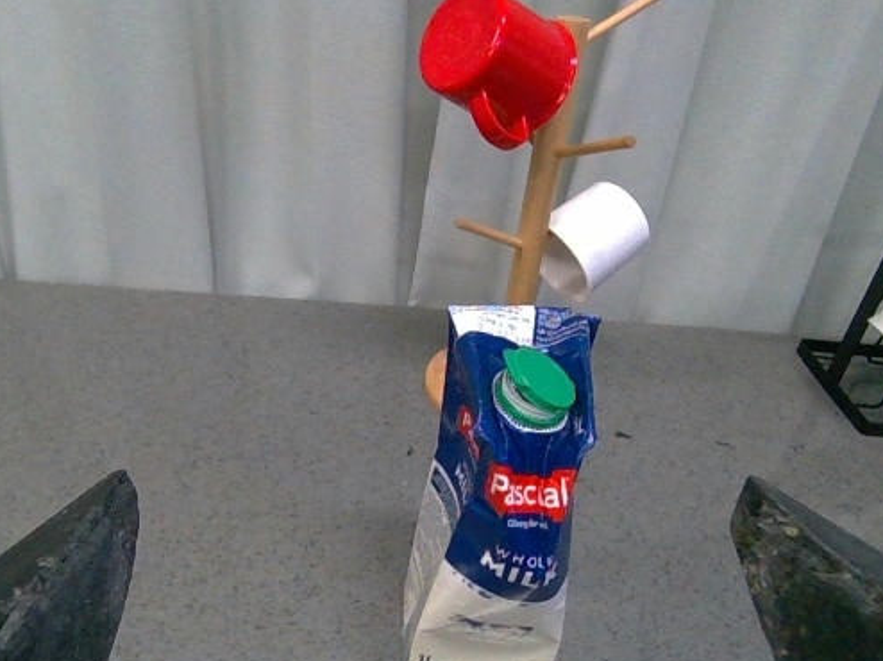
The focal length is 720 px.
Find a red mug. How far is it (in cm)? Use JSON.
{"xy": [496, 40], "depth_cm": 38.9}
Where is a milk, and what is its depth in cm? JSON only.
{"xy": [503, 518], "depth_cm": 27.8}
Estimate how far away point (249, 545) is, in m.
0.450
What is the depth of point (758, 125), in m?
0.603
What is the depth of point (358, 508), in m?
0.482
